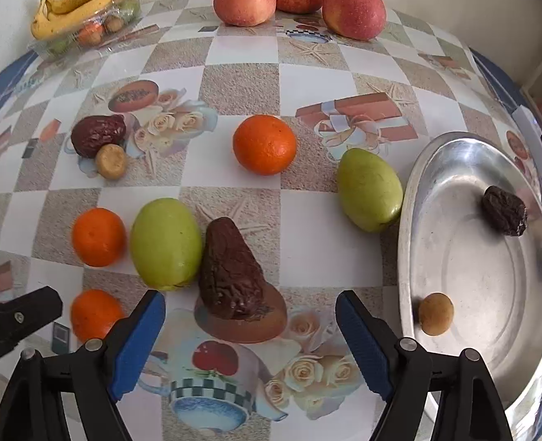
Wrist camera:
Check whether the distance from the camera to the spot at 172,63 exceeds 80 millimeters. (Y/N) Y
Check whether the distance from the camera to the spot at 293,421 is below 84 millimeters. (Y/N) N
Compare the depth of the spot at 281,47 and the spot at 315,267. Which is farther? Seen from the camera, of the spot at 281,47 and the spot at 315,267 the further one is the spot at 281,47.
